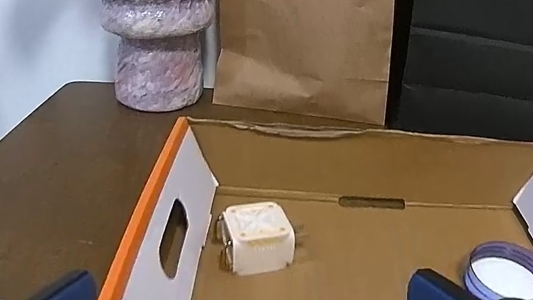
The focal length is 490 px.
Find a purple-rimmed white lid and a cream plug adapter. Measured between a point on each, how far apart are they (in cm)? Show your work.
Purple-rimmed white lid: at (507, 272), depth ≈ 33.3 cm
Cream plug adapter: at (258, 239), depth ≈ 32.1 cm
Offset in the image plane ≈ 19.5 cm
Depth offset = 33.3 - 32.1 = 1.2 cm
Total distance = √(offset in the image plane² + depth offset²) = √(19.5² + 1.2²) = 19.5 cm
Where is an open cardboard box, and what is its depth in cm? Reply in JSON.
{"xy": [152, 234], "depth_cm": 27.7}
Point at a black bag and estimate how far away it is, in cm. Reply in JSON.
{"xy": [509, 5], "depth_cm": 45.9}
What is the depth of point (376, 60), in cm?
54.2
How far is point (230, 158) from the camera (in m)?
0.408
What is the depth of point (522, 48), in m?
0.475
